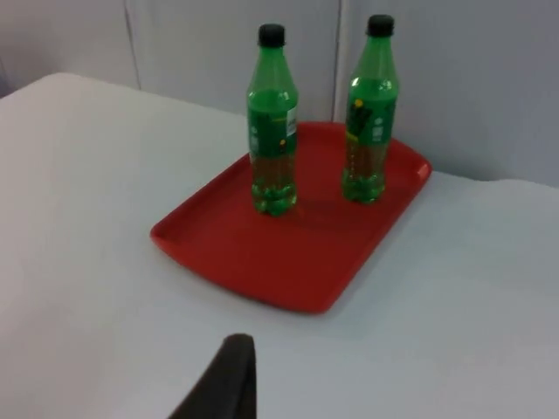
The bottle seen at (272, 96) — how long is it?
The overall length of the bottle seen at (272, 96) works out to 241 mm.
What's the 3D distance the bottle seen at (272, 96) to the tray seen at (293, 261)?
The bottle seen at (272, 96) and the tray seen at (293, 261) are 196 mm apart.
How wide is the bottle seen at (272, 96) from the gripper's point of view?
The bottle seen at (272, 96) measures 56 mm across.
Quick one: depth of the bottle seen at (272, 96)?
The z-distance from the camera to the bottle seen at (272, 96) is 609 mm.
